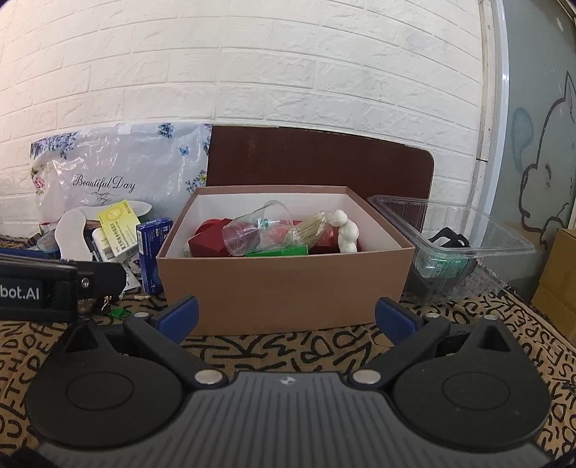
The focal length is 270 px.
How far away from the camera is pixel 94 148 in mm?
431

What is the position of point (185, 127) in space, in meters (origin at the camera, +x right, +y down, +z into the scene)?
(-0.195, -0.204, 0.452)

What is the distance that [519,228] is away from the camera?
716 millimetres

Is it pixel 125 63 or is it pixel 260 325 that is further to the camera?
pixel 125 63

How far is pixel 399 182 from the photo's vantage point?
549mm

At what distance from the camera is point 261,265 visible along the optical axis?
27.4cm

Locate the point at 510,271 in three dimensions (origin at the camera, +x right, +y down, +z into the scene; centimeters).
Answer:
(42.2, 6.8, 38.1)

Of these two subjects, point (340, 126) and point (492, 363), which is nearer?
point (492, 363)

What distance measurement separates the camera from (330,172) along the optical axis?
20.63 inches

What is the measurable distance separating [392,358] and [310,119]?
0.53 meters

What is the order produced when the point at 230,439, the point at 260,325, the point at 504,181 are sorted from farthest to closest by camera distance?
the point at 504,181, the point at 260,325, the point at 230,439

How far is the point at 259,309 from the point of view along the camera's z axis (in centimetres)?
30.3

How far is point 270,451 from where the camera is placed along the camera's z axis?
0.116 feet

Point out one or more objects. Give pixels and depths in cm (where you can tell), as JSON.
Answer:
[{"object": "patterned cloth", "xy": [288, 353], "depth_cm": 29.7}, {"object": "clear plastic container", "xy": [453, 245]}]

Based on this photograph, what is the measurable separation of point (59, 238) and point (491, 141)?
106.1 centimetres

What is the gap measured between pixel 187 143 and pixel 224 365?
0.39 metres

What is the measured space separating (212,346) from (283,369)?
91 mm

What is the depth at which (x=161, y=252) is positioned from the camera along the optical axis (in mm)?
271
